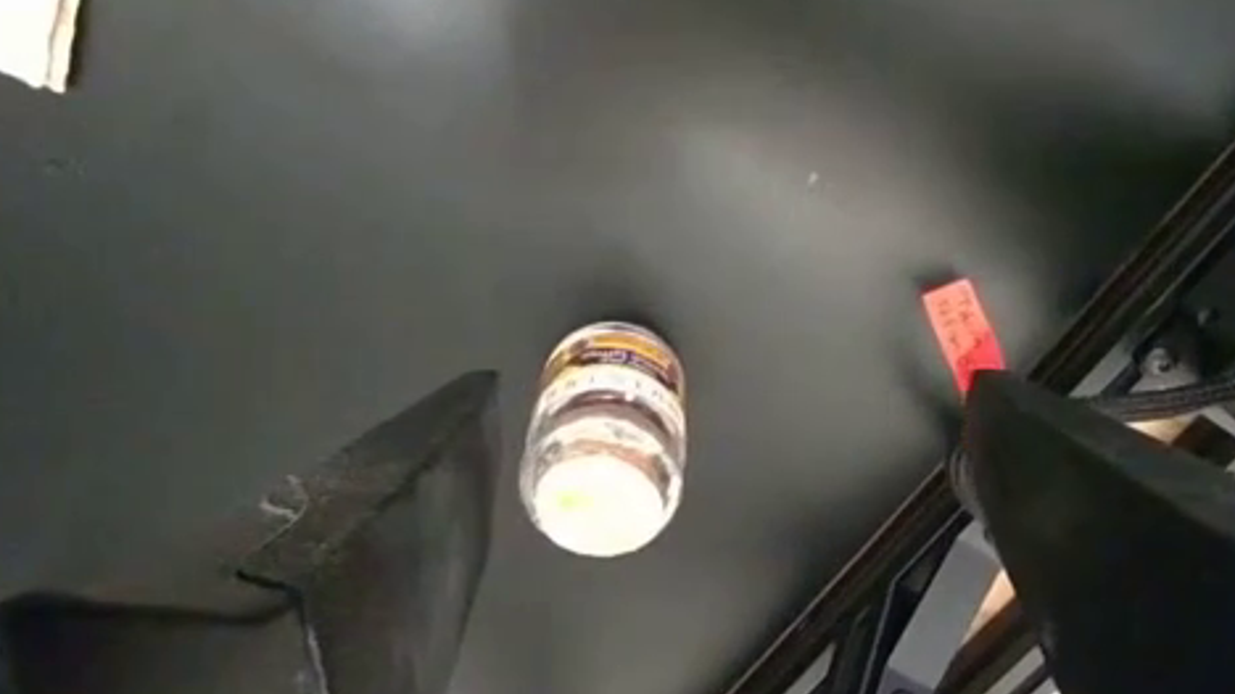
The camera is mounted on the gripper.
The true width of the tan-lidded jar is 1.5 inches.
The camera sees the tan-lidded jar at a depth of 7.8 inches.
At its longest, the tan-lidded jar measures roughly 2.5 inches.
